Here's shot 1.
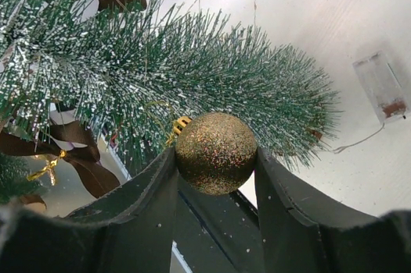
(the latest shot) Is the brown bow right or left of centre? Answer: left
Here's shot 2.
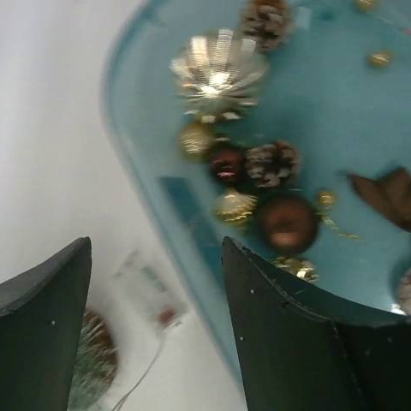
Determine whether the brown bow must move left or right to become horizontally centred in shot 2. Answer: left
